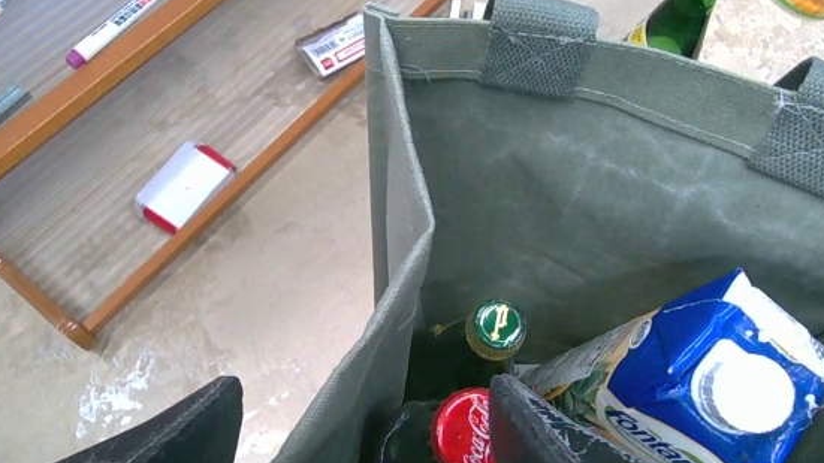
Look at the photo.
Edge to edge, the green cap @ (497,327) spans 0.027 m.
Measured point to point, the green cap @ (497,327) and the blue-topped juice carton @ (709,384) are 0.091 m apart.
The distance between the lens and the wooden tray @ (35,193) is 0.493 m.
